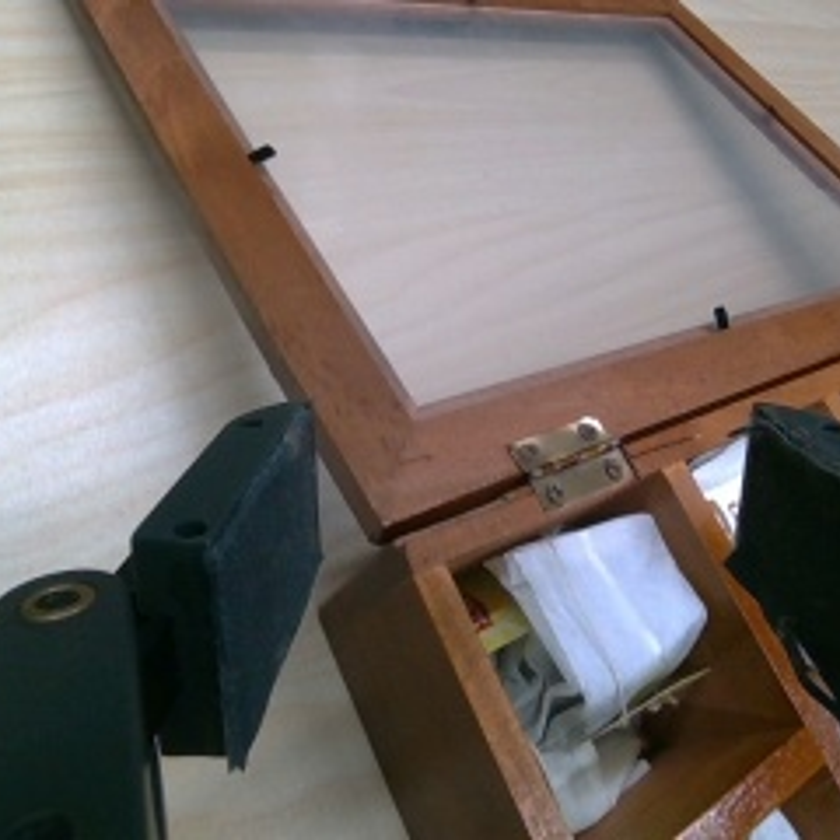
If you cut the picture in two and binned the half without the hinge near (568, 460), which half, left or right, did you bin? Left.
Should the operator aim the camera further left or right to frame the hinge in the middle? Right.
